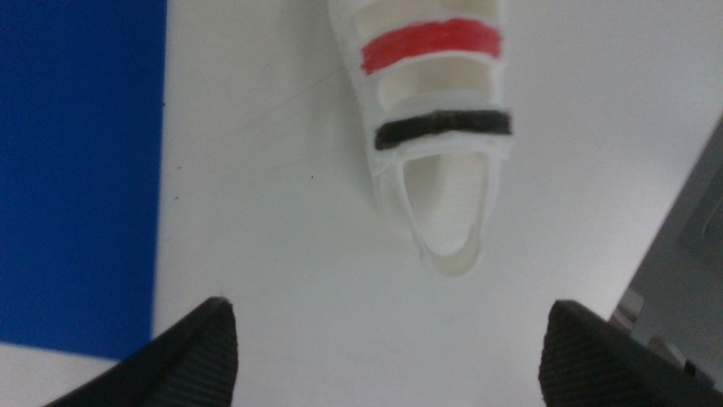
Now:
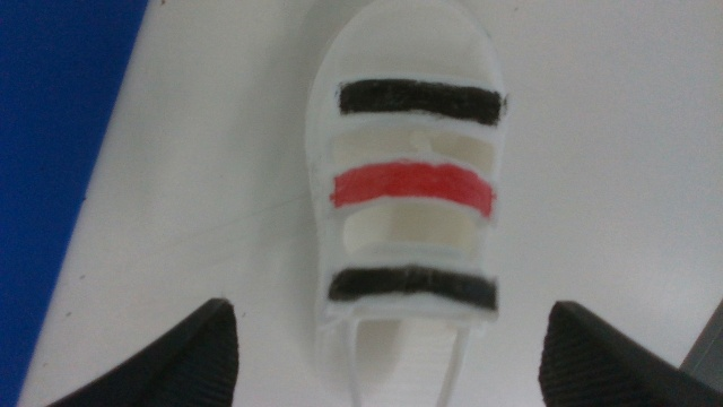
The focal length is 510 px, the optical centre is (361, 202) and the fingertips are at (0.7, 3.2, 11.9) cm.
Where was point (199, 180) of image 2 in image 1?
[251, 71]
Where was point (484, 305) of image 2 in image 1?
[501, 132]
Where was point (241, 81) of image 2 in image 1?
out of view
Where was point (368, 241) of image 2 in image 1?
[400, 98]
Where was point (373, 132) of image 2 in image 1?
[387, 2]
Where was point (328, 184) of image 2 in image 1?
[357, 56]
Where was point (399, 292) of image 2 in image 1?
[429, 133]
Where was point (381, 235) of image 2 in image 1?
[410, 91]
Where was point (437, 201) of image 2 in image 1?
[450, 53]
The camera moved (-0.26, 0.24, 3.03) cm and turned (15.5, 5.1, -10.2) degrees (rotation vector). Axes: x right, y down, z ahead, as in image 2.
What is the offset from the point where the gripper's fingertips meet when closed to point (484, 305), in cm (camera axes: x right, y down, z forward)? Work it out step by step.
In image 1: (501, 132)
Lens distortion: small
Corrected for the turn = (501, 132) rotated by (-15.5, -5.1, 10.2) degrees = (452, 292)
Parallax in x = 452 - 484 = -32 px
Pixels from centre = 452 - 361 = 91 px
Depth = (focal length * move right - pixels from centre * move ahead) / parallax = (510 * (-0.26) - 91 * 3.03) / (-32) = (-132.6 - 275.73) / (-32) = -408.33 / (-32) = 12.8 cm
Right of the camera = (x - centre x) * depth / focal length = (484 - 361) * 12.8 / 510 = 3.1 cm
Down from the camera = (y - centre y) * depth / focal length = (305 - 202) * 12.8 / 510 = 2.6 cm
From the fingertips = (right, down, depth) - fingertips = (3.1, 2.6, 12.8) - (0.7, 3.2, 11.9) = (2.4, -0.6, 0.9) cm
Would closing now pinch that exact spot? maybe
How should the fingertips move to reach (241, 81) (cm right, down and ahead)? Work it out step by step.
In image 1: out of view, so can't triangulate
Depth ≈ 14.9 cm
Right of the camera = (x - centre x) * depth / focal length = (241 - 361) * 14.9 / 510 = -3.5 cm
Down from the camera = (y - centre y) * depth / focal length = (81 - 202) * 14.9 / 510 = -3.5 cm
From the fingertips = (right, down, depth) - fingertips = (-3.5, -3.5, 14.9) - (0.7, 3.2, 11.9) = (-4.2, -6.7, 3.0) cm
Would closing now pinch that exact spot? no
